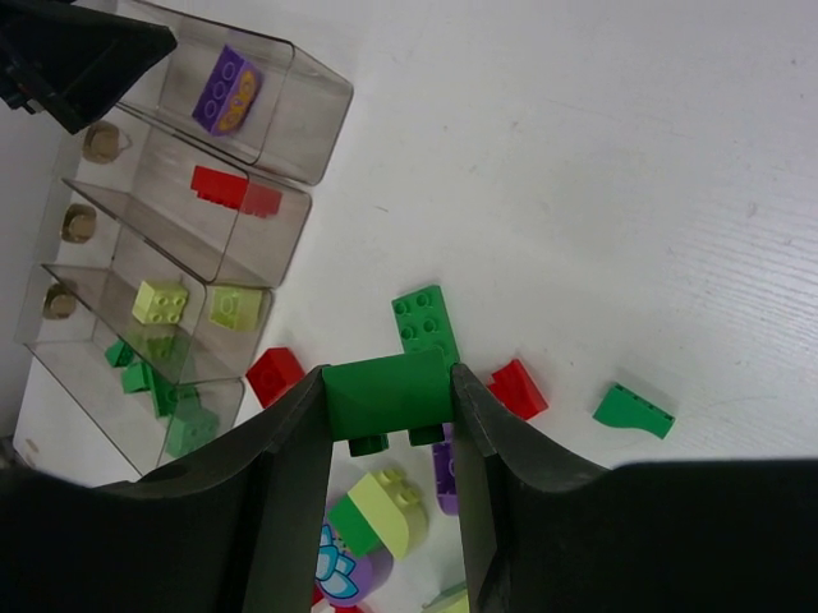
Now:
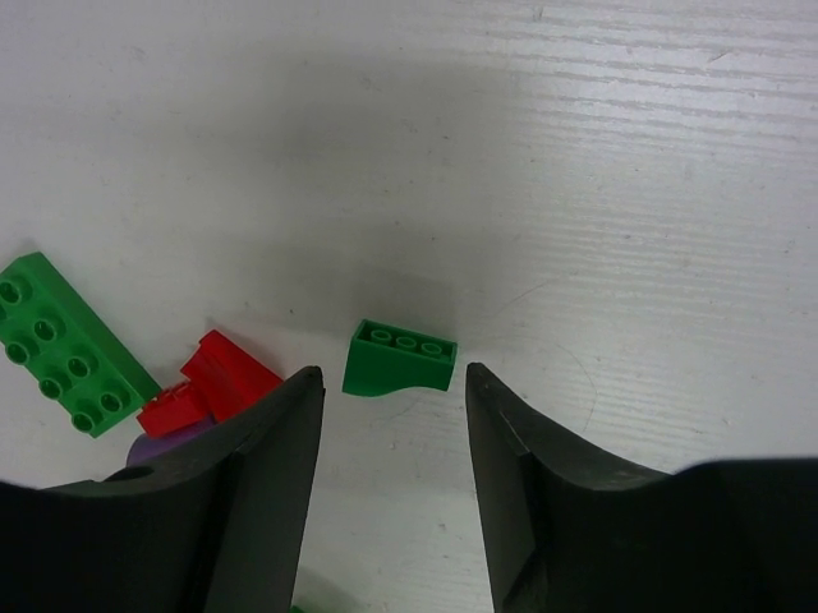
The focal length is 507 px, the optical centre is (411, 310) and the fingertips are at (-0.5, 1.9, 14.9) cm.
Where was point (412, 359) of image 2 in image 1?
[646, 411]
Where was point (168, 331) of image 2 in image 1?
[490, 352]
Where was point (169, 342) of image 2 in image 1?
[487, 358]
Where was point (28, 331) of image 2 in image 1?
[417, 324]
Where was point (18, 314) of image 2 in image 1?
[416, 313]
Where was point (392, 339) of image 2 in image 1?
[634, 397]
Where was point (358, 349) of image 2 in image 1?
[613, 394]
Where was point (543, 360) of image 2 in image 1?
[736, 450]
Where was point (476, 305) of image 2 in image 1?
[697, 396]
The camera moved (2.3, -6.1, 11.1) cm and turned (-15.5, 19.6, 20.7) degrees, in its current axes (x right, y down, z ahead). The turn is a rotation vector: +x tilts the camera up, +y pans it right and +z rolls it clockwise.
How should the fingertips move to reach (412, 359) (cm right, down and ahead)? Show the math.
In image 1: (646, 411)
Lens distortion: small
Corrected for the turn = (646, 411) rotated by (15.5, -19.6, -20.7) degrees = (455, 219)
Parallax in y = 219 - 359 = -140 px
Pixels from centre = 219 - 310 = -91 px
Depth = (focal length * move down - pixels from centre * move ahead) / parallax = (507 * (-6.1) - (-91) * 11.1) / (-140) = (-3092.7 - (-1010.1)) / (-140) = -2082.6 / (-140) = 14.9 cm
Right of the camera = (x - centre x) * depth / focal length = (412 - 411) * 14.9 / 507 = 0.0 cm
Down from the camera = (y - centre y) * depth / focal length = (359 - 310) * 14.9 / 507 = 1.4 cm
Offset = (right, down, depth) - fingertips = (0.0, 1.4, 14.9) - (-0.5, 1.9, 14.9) = (0.5, -0.5, 0.0) cm
Between the fingers? yes
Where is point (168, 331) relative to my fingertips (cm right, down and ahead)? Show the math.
In image 1: (490, 352)
Lens distortion: small
Corrected for the turn = (490, 352) rotated by (15.5, -19.6, -20.7) degrees = (302, 216)
Parallax in x = 302 - 168 = 134 px
Pixels from centre = 302 - 411 = -109 px
Depth = (focal length * move right - pixels from centre * move ahead) / parallax = (507 * 2.3 - (-109) * 11.1) / 134 = (1166.1 - (-1209.9)) / 134 = 2376 / 134 = 17.7 cm
Right of the camera = (x - centre x) * depth / focal length = (168 - 411) * 17.7 / 507 = -8.5 cm
Down from the camera = (y - centre y) * depth / focal length = (331 - 310) * 17.7 / 507 = 0.7 cm
Offset = (right, down, depth) - fingertips = (-8.5, 0.7, 17.7) - (-0.5, 1.9, 14.9) = (-8.0, -1.2, 2.8) cm
Between the fingers? no
